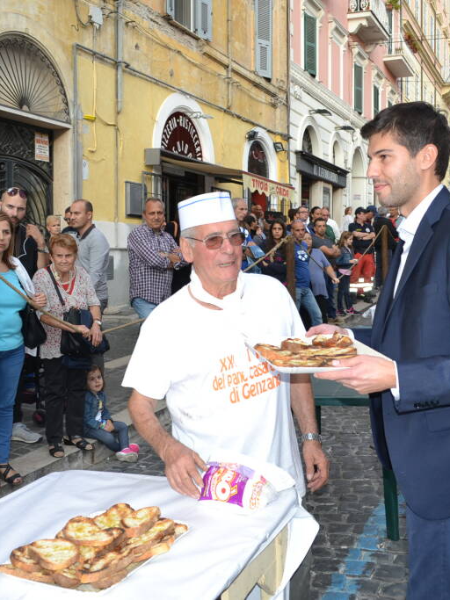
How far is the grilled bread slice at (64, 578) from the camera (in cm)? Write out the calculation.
Edge pixels: (52, 578), (80, 578)
Physical span ≈ 6.4 cm
Span in pixels = 80 - 52 = 28 px
Focal length ≈ 730 px
Distance from the camera = focal length × physical span / span in pixels = 730 × 6.4 / 28 = 166.9 cm
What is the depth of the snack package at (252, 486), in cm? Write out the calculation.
Edge pixels: (204, 470), (293, 488)
Physical span ≈ 26.7 cm
Span in pixels = √((293 - 204)² + (488 - 470)²) = 91 px
Distance from the camera = focal length × physical span / span in pixels = 730 × 26.7 / 91 = 214.2 cm
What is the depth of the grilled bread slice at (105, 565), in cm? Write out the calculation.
Edge pixels: (80, 580), (131, 563)
Physical span ≈ 12.6 cm
Span in pixels = √((131 - 80)² + (580 - 563)²) = 54 px
Distance from the camera = focal length × physical span / span in pixels = 730 × 12.6 / 54 = 170.3 cm
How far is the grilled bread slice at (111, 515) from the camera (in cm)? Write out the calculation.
Edge pixels: (100, 526), (132, 507)
Physical span ≈ 10.4 cm
Span in pixels = √((132 - 100)² + (526 - 507)²) = 37 px
Distance from the camera = focal length × physical span / span in pixels = 730 × 10.4 / 37 = 205.2 cm
